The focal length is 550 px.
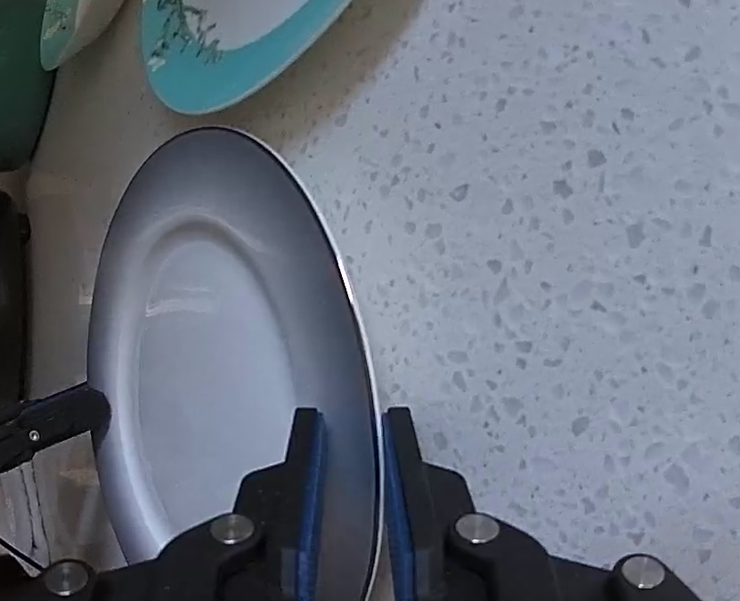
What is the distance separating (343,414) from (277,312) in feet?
0.127

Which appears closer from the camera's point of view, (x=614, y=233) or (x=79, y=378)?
(x=614, y=233)

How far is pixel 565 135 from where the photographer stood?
0.359ft

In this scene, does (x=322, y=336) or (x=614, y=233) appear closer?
(x=614, y=233)

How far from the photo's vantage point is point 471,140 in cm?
12.4

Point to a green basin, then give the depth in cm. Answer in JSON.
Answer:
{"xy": [2, 96], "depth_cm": 37.1}

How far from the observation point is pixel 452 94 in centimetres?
12.7

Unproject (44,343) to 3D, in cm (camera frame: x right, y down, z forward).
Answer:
(-25.3, 3.6, 37.2)

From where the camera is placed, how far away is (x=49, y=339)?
1.179 feet

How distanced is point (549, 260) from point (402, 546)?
2.53 inches

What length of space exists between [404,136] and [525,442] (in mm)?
80

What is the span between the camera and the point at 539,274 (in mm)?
112

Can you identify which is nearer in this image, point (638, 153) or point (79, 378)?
point (638, 153)

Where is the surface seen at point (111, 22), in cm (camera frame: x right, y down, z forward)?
(-17.1, -18.4, 30.2)

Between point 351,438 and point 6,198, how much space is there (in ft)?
1.430

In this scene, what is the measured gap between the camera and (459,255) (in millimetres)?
126

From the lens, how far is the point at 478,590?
7.2cm

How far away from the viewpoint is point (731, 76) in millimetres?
83
